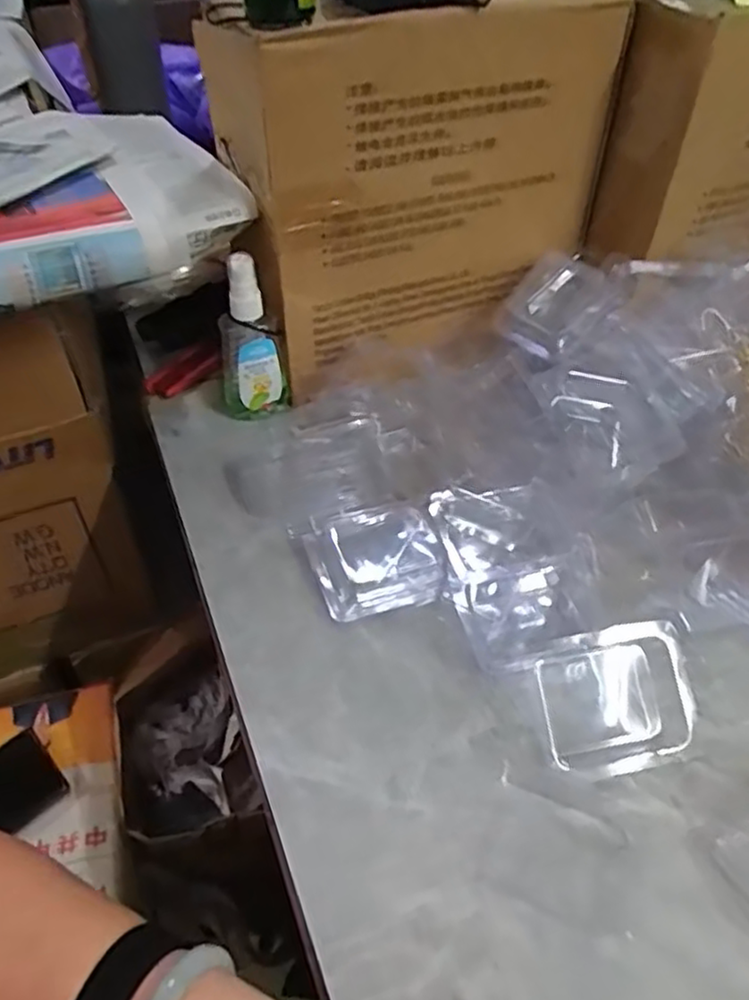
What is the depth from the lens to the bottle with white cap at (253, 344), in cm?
52.6
